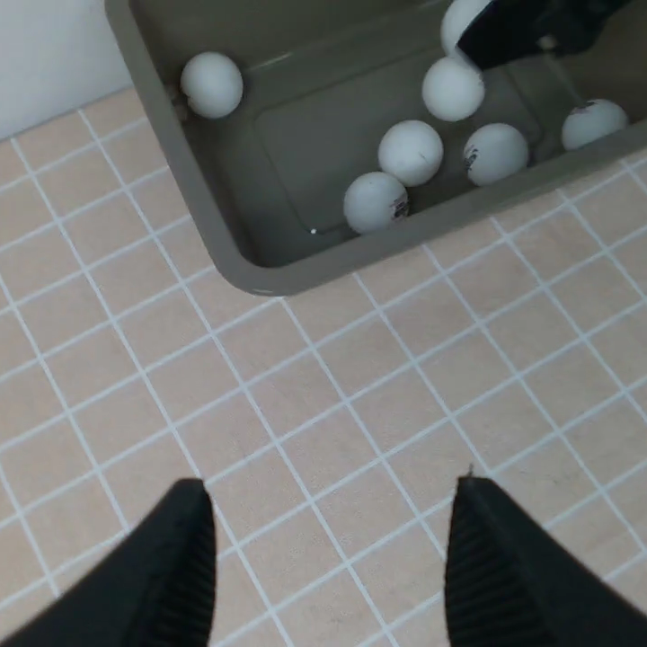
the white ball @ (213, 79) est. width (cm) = 3.9
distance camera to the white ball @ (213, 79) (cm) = 50.4
